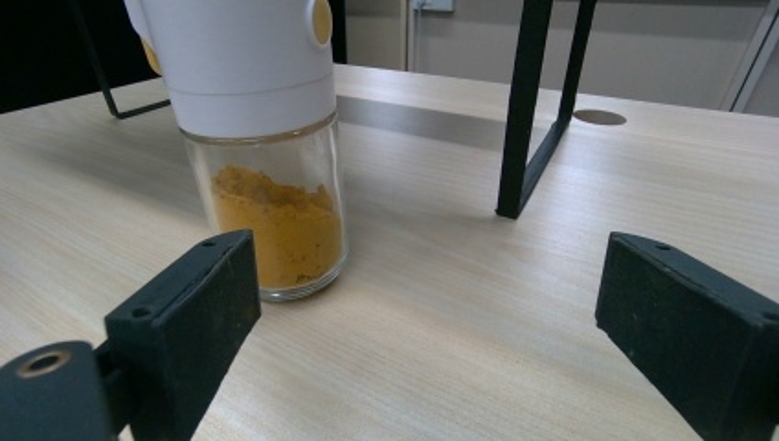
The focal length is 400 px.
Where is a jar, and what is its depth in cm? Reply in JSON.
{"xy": [269, 177], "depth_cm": 16.5}
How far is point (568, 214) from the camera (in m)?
0.269
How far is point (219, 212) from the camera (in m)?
0.175
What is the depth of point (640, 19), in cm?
114.5
